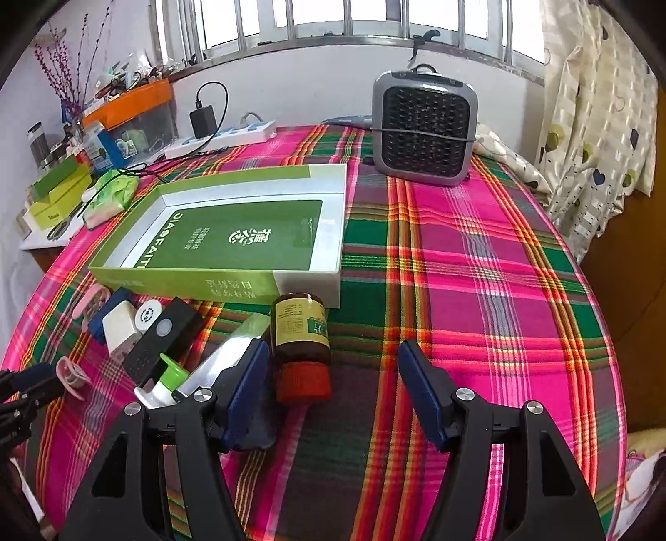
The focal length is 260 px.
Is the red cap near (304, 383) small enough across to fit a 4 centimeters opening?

yes

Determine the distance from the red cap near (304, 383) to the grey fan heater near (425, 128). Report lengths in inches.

roughly 10.1 inches

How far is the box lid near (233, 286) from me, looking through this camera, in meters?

roughly 0.157 meters

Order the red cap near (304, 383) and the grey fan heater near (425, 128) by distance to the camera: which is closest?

the red cap

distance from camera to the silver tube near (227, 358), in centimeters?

roughly 12.3 centimeters

